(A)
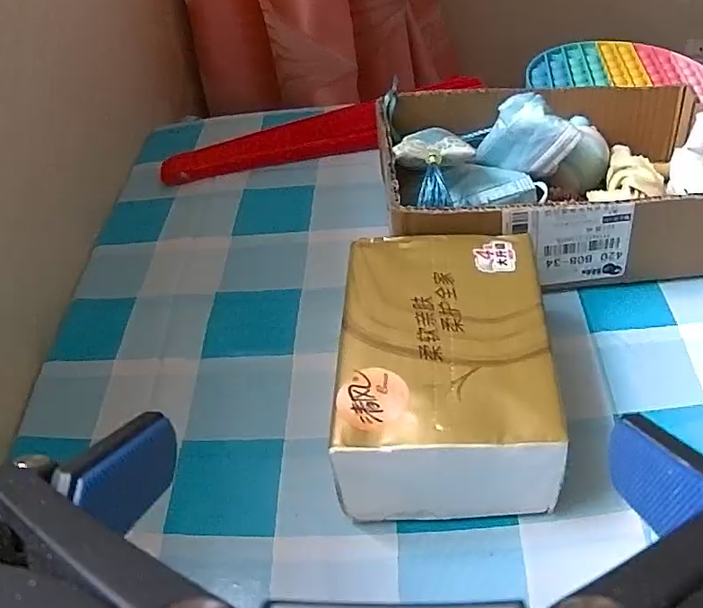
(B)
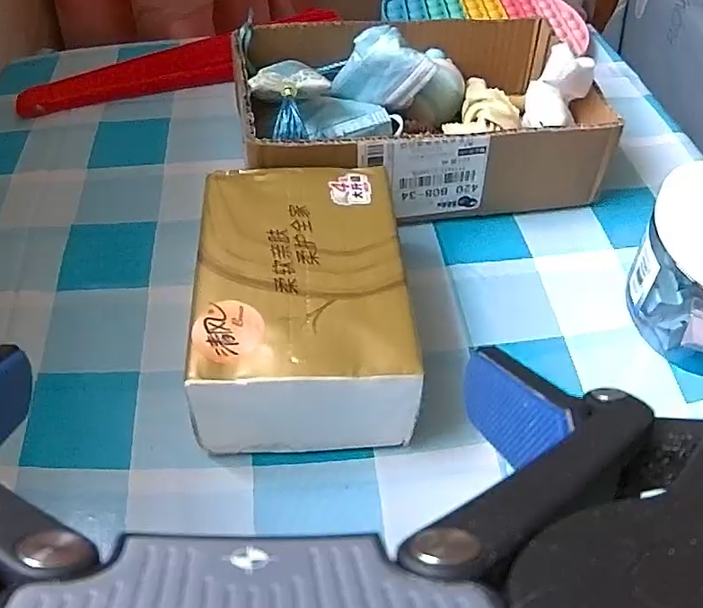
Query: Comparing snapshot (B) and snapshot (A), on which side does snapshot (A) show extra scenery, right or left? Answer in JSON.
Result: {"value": "left"}
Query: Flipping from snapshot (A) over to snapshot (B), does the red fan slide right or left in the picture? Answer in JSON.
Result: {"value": "left"}
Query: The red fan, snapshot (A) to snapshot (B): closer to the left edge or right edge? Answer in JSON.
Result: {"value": "left edge"}
